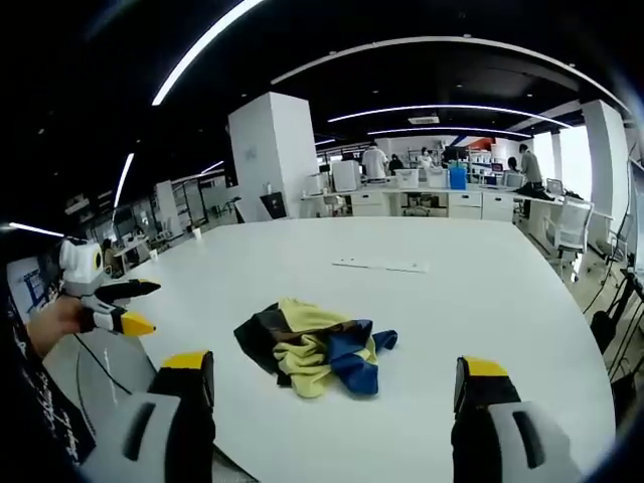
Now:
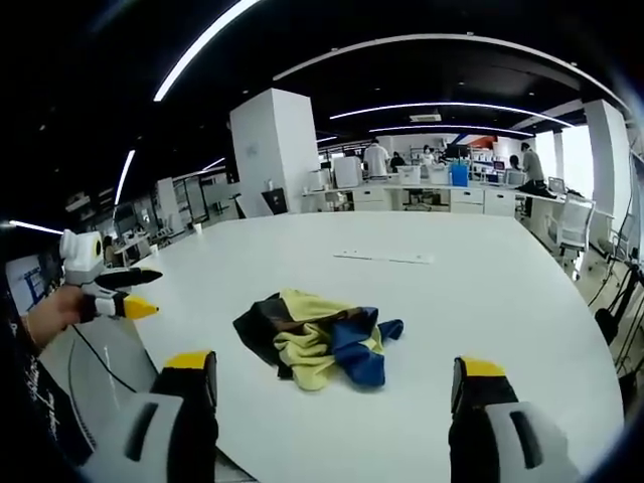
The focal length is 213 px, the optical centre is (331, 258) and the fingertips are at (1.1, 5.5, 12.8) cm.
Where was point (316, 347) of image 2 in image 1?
[314, 357]
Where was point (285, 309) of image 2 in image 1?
[283, 320]
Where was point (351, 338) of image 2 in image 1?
[346, 349]
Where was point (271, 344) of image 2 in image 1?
[270, 354]
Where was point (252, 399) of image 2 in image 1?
[252, 406]
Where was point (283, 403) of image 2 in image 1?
[281, 409]
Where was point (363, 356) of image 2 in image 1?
[358, 367]
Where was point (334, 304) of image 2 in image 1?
[331, 315]
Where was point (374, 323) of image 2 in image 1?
[368, 334]
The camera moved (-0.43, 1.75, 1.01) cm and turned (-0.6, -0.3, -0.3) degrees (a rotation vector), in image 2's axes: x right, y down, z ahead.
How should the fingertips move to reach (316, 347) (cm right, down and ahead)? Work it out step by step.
Same point in image 1: (314, 357)
Lens distortion: small
Corrected for the turn = (314, 357) rotated by (0.6, 0.3, 0.3) degrees = (315, 354)
Disparity in y = 354 - 347 = 7 px, too small to triangulate
Depth ~ 29.4 cm
Right of the camera ~ -2.3 cm
Down from the camera ~ 13.2 cm
Offset = (right, down, depth) - fingertips = (-2.3, 13.2, 29.4) - (1.1, 5.5, 12.8) = (-3.4, 7.7, 16.6) cm
Would closing now pinch that exact spot? no
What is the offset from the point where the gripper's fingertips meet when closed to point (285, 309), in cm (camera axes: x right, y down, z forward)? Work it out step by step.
Same point in image 1: (283, 320)
Lens distortion: small
Corrected for the turn = (283, 320) rotated by (0.6, 0.3, 0.3) degrees = (284, 317)
Disparity in y = 317 - 309 = 8 px, too small to triangulate
Depth ~ 34.5 cm
Right of the camera ~ -7.9 cm
Down from the camera ~ 8.6 cm
Offset = (right, down, depth) - fingertips = (-7.9, 8.6, 34.5) - (1.1, 5.5, 12.8) = (-9.0, 3.1, 21.7) cm
Would closing now pinch that exact spot? no
